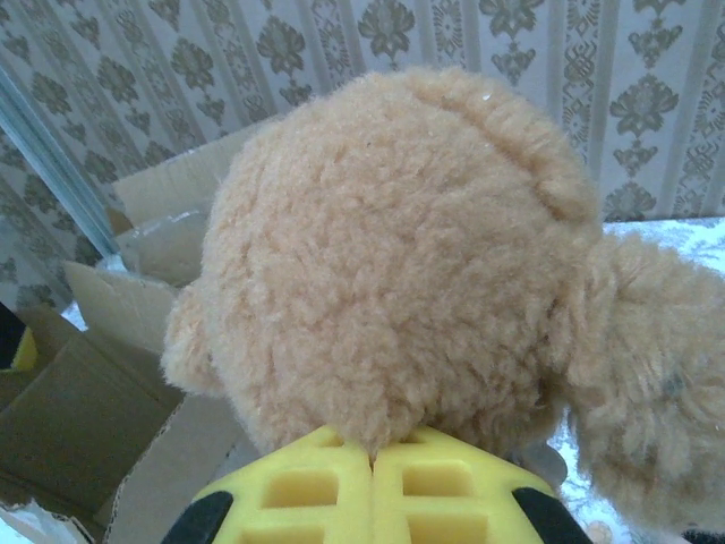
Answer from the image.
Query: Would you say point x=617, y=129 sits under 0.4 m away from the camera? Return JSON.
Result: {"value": false}
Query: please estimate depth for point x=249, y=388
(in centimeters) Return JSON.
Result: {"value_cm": 8.5}
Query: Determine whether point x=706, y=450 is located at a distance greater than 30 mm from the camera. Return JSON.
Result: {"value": true}
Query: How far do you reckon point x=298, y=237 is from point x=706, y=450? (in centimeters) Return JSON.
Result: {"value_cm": 8.0}
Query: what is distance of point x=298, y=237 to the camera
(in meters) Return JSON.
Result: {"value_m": 0.082}
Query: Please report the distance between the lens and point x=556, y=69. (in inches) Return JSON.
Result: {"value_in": 20.0}
